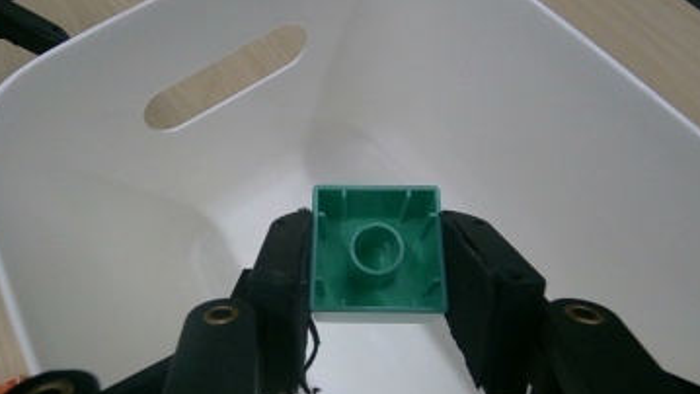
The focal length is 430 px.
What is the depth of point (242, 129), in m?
0.226
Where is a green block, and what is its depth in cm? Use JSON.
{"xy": [392, 275], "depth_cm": 9.2}
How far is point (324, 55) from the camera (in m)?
0.218
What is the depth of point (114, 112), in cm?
17.0
